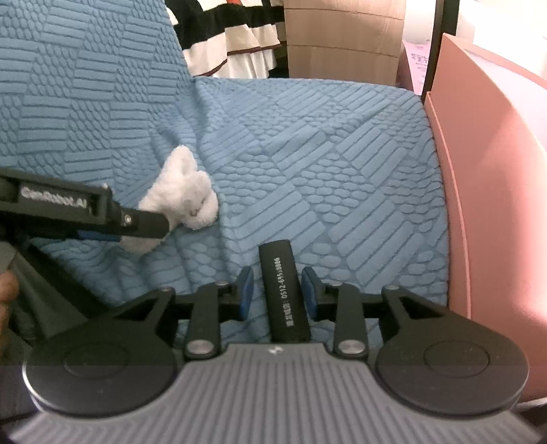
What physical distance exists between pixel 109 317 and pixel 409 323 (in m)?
0.09

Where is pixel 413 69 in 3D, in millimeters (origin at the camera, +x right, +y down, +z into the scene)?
(642, -696, 888)

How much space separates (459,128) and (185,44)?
0.50 meters

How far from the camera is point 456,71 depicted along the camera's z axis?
166mm

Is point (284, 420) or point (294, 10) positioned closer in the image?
point (284, 420)

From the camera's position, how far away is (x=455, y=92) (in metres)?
0.17

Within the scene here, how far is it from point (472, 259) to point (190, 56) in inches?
21.98

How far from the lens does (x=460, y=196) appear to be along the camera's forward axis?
0.506 ft

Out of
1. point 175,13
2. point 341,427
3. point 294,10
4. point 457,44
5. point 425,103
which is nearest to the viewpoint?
point 341,427

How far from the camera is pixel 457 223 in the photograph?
6.02 inches

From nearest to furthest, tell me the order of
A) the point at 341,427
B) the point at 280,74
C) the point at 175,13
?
the point at 341,427
the point at 175,13
the point at 280,74

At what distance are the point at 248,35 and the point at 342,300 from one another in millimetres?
743

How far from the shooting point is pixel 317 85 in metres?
0.32

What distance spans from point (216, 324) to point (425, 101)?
1.127ft

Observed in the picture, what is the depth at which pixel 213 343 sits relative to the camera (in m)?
0.06

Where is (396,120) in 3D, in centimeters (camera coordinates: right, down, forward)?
(14.4, -11.8, 25.8)

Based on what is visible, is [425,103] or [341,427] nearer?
[341,427]

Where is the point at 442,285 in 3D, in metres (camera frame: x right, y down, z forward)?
(0.119, 0.046, 0.149)

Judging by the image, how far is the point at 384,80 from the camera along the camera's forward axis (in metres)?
0.78

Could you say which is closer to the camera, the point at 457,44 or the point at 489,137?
the point at 489,137

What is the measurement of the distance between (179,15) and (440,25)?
45.9 centimetres

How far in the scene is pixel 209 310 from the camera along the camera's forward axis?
0.252ft

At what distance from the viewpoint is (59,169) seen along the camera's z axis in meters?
0.23
